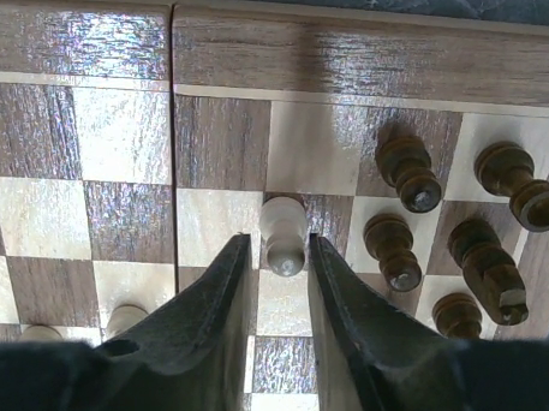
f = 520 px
1. Along the approach direction, how far is the board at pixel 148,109 past the fingertips?
0.035 m
2. Is the board on the gripper's line, within 0.03 m?
No
3. how far left-right is the dark pawn at pixel 385,233 relative to the hand
0.034 m right
4. How far ahead along the tool axis is the dark pawn at pixel 385,233 from the TCP?
0.013 m
